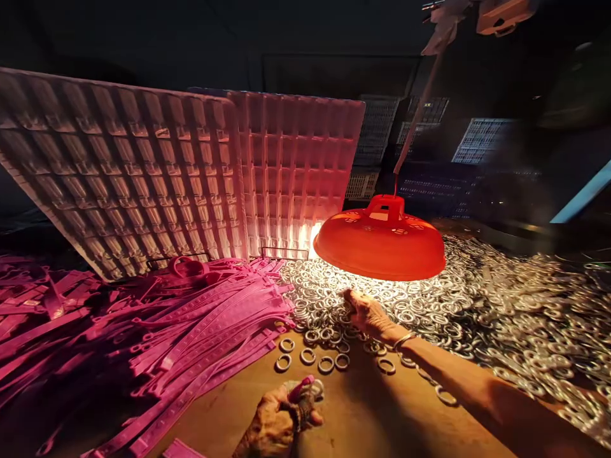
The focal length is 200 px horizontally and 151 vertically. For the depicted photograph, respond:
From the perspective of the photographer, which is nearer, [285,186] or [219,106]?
[219,106]

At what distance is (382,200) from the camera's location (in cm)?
40.8

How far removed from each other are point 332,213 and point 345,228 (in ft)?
0.668

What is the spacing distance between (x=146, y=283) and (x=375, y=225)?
643 millimetres

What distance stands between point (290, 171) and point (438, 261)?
1.385ft

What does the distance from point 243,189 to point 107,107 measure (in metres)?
0.279

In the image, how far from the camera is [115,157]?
0.358 m

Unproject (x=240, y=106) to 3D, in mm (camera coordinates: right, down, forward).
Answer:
(-133, -331, 399)

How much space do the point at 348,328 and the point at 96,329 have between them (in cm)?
49.5

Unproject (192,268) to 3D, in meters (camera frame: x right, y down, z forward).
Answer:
(-0.324, 0.150, 0.567)

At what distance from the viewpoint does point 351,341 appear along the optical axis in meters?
0.424

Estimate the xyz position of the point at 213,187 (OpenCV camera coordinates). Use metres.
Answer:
(-0.219, -0.134, 0.469)

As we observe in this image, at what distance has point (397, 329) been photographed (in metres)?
0.442

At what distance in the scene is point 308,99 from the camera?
0.412 meters

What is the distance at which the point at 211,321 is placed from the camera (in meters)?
0.380

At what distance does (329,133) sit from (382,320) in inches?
23.02

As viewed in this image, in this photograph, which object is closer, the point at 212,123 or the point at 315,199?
the point at 212,123

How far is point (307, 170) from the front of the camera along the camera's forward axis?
1.629 feet

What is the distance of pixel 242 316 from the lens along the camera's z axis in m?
0.417

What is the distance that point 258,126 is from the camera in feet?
1.409
